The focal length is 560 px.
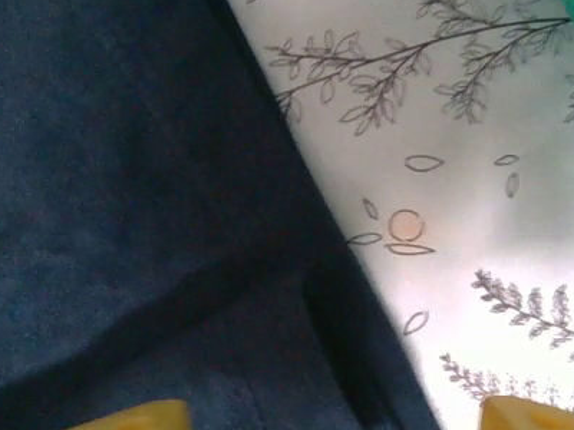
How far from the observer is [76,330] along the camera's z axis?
0.430ft

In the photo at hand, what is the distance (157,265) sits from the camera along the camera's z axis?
12.8 centimetres

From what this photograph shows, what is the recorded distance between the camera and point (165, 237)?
0.419ft

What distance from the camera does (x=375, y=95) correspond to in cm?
12.1

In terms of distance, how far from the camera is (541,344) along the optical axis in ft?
0.391

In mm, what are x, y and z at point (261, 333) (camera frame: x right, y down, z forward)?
(-5, 26, 126)

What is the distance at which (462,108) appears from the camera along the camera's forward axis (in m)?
0.118

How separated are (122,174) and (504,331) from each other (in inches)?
3.60

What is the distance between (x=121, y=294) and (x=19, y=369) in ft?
0.099

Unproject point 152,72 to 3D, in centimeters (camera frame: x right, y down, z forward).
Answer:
(-2.9, -3.1, 12.5)

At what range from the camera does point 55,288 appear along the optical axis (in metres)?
0.131

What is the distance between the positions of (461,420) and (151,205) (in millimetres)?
84

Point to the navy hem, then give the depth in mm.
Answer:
(36,126), 129 mm

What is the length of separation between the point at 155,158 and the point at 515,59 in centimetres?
8.1

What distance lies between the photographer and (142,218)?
0.128 m
